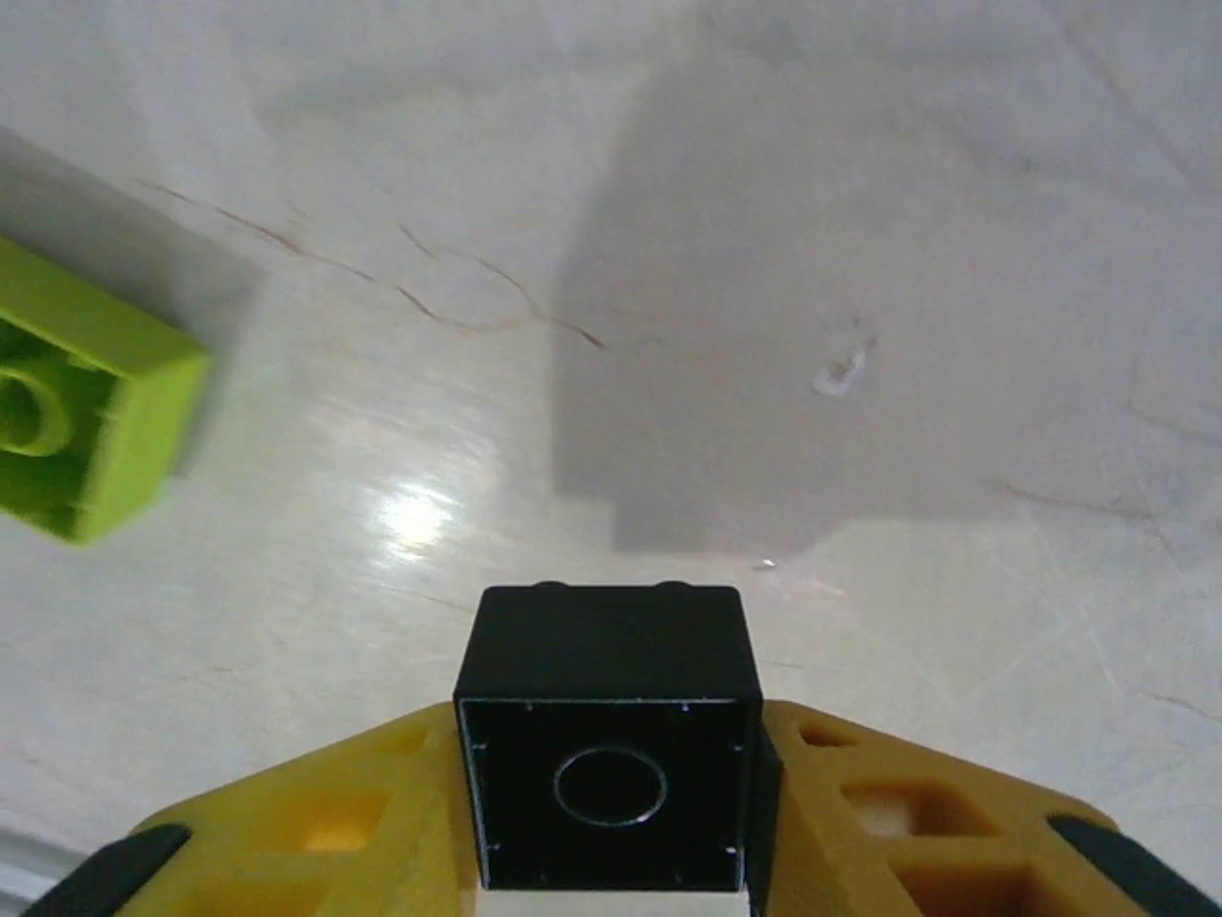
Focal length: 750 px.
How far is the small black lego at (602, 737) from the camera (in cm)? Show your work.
Physical size ≈ 3.2 cm
Opposite edges: (463, 737), (760, 737)
Apparent size = 760 − 463 = 297 px
Distance = focal length × physical size ÷ apparent size = 750 × 3.2 ÷ 297 = 8.1 cm
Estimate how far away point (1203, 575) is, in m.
0.124
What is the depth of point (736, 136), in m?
0.106
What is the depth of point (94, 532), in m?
0.114
